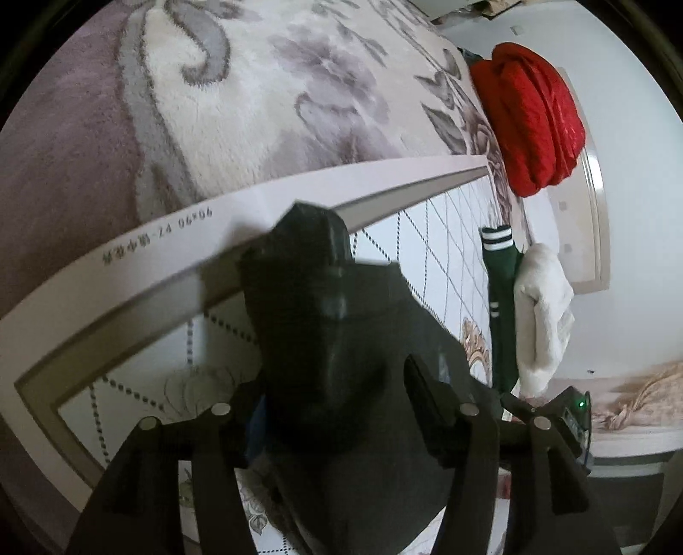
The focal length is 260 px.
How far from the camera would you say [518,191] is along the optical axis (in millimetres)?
979

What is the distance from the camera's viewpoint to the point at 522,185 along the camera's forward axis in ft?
3.051

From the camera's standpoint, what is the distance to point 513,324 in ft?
1.801

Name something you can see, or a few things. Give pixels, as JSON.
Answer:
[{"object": "fluffy floral blanket", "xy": [256, 98]}, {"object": "red folded garment", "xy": [534, 115]}, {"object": "dark grey-black garment", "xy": [367, 384]}, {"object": "green striped garment", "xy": [504, 299]}, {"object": "patterned bed sheet", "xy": [448, 239]}, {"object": "white towel", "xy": [544, 312]}]

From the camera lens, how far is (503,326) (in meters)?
0.559

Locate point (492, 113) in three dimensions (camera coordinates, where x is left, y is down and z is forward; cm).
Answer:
(-66.1, -76.3, 79.5)

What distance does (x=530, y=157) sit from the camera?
794 mm

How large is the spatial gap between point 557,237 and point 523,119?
3.763 feet

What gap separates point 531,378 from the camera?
1.830ft

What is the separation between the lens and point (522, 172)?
0.873m

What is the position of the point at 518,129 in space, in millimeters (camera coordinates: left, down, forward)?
(-748, -673, 749)

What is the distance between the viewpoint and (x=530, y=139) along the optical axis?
732 mm

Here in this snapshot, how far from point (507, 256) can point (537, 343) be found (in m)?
0.250
